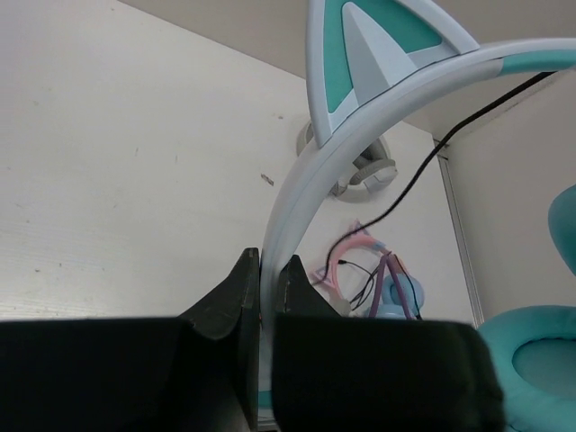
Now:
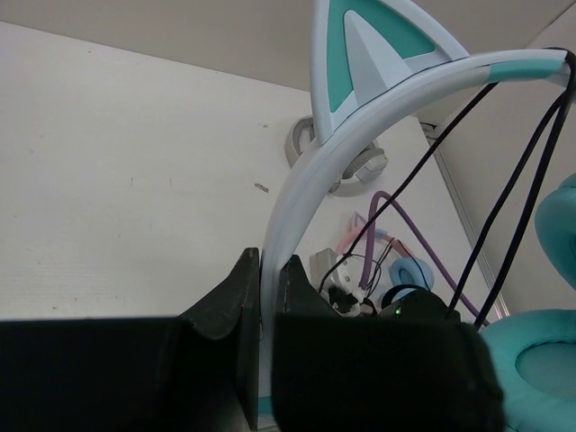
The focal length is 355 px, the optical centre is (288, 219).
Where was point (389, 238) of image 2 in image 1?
[386, 251]
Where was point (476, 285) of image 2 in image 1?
[462, 311]
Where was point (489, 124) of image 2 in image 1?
[501, 153]
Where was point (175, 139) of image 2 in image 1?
[187, 116]
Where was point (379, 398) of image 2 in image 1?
on the gripper
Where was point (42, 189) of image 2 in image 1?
[42, 145]
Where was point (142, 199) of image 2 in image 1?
[144, 172]
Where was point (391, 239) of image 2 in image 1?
[388, 253]
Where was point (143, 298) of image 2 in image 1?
[130, 274]
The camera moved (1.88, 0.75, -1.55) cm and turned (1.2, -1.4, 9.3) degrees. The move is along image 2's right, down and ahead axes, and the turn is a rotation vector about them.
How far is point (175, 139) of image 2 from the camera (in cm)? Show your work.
Same point in image 1: (187, 116)
Lens distortion: small
Corrected for the turn = (187, 116) rotated by (-1.2, 1.4, -9.3) degrees = (182, 141)
Disparity in x = 182 - 175 = 7 px, too small to triangulate
Estimated depth ≈ 66.9 cm
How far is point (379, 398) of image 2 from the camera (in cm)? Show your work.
Same point in image 1: it moves with the camera, so can't triangulate
Estimated depth ≈ 3.1 cm
